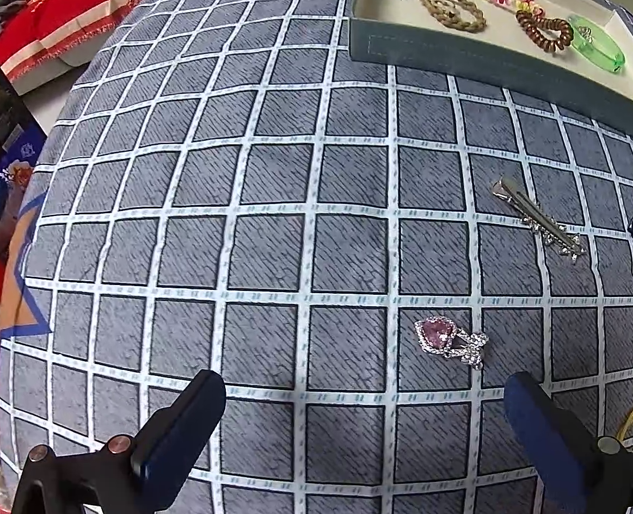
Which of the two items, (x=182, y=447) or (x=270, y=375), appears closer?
(x=182, y=447)

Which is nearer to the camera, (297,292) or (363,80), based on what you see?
(297,292)

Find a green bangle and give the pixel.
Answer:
(597, 43)

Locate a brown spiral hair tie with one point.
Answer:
(546, 27)

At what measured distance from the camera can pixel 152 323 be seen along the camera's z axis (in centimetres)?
15.2

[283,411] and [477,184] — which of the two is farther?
[477,184]

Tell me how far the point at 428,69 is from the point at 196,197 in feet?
0.53

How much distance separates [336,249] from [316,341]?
43 millimetres

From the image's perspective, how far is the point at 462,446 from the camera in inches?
4.79

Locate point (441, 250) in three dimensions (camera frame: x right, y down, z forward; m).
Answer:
(0.059, -0.003, 0.151)

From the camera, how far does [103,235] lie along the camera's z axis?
170mm

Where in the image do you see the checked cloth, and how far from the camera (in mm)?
(263,209), 163 mm

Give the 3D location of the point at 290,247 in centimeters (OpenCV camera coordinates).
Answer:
(-1.2, -0.5, 15.7)

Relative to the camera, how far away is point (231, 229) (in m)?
0.16

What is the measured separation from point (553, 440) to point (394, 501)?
0.09 meters

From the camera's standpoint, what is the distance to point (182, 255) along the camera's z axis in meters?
0.16

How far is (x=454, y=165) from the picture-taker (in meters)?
0.16

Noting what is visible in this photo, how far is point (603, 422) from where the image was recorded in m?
0.11

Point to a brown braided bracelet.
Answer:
(450, 8)

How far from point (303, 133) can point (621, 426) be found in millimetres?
247

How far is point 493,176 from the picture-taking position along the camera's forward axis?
0.16 metres
